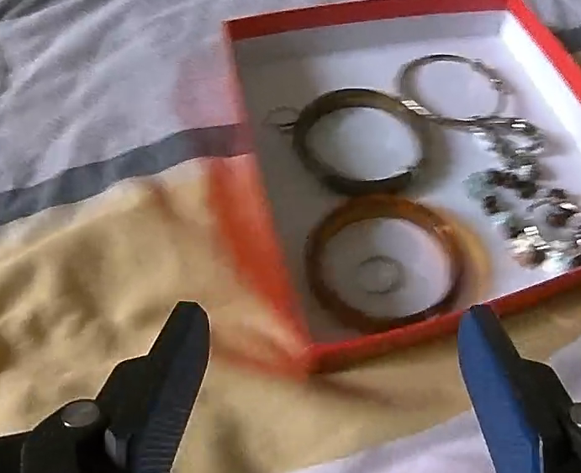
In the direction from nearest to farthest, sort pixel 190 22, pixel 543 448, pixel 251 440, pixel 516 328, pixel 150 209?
pixel 543 448 → pixel 251 440 → pixel 516 328 → pixel 150 209 → pixel 190 22

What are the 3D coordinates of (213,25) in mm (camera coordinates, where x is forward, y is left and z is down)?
(343, 57, -147)

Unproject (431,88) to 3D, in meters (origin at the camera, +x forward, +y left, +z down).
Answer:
(0.307, -0.088, -0.092)

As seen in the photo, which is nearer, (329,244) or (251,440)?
(251,440)

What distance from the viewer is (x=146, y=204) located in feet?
0.837

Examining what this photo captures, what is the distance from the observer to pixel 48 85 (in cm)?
31.2

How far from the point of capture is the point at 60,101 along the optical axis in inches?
11.99

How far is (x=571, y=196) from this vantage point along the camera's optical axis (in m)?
0.264

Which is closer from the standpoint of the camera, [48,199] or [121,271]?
[121,271]

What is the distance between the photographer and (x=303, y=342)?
19.5 cm

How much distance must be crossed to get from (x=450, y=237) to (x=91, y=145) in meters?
0.207

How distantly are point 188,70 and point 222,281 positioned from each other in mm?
155

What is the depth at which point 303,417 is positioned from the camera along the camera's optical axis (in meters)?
0.199

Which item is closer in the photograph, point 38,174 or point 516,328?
point 516,328

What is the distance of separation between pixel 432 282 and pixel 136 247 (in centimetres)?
14.3

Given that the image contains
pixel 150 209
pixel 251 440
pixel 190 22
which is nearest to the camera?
pixel 251 440

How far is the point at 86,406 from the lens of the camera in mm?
79

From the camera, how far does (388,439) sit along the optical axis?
7.63 inches

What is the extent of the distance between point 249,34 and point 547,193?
19.9 cm

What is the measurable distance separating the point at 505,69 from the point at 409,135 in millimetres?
99

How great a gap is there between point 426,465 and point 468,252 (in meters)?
0.110

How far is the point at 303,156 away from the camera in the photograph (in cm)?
27.5

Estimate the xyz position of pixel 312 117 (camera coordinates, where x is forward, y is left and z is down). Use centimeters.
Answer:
(29.2, -1.2, -6.8)
